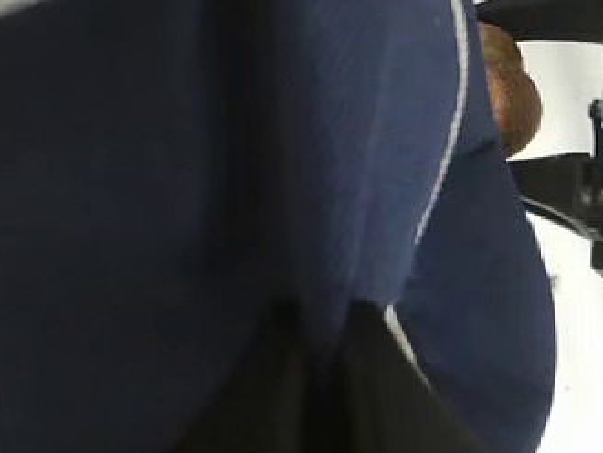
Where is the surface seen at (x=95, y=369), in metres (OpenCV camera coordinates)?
(-0.032, 0.022, 0.144)

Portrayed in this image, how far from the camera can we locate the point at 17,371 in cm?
14.3

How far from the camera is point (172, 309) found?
145 mm

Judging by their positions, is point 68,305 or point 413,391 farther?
point 68,305

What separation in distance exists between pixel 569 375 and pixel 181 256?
0.347 meters

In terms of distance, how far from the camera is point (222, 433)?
0.283 feet

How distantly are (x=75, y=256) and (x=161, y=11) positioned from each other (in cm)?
4.1

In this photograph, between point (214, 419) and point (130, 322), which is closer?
point (214, 419)

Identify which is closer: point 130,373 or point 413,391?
point 413,391

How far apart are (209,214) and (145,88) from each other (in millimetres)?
23

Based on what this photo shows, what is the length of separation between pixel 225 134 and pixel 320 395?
0.053 metres

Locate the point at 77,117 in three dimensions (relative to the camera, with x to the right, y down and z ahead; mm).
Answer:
(-36, -17, 142)

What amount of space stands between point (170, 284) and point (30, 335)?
0.023 meters

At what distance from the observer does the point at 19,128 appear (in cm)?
14.2

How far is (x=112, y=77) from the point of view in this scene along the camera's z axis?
142 mm

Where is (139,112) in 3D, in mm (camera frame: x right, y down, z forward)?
(-26, -18, 143)

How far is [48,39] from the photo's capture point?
13.9 centimetres

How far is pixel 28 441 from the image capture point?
0.143 m

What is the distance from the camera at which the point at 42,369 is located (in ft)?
0.470

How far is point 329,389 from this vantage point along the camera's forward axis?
0.105 metres

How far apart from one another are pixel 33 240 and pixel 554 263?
34.8 centimetres
